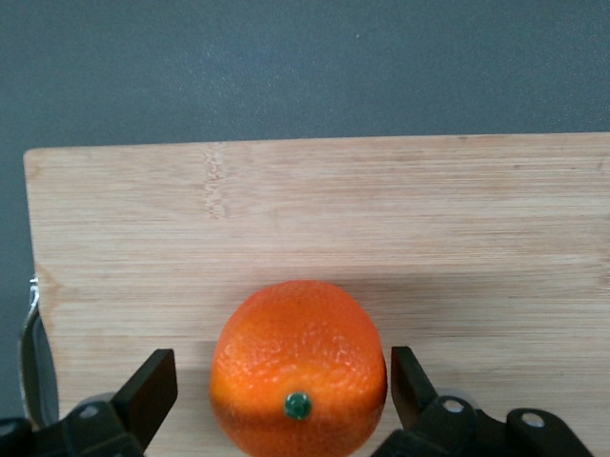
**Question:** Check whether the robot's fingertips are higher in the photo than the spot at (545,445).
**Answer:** yes

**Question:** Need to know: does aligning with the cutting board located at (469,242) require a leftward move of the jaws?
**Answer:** no

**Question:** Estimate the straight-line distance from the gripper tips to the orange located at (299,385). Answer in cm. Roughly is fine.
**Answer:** 5 centimeters

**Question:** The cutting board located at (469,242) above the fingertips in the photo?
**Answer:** yes

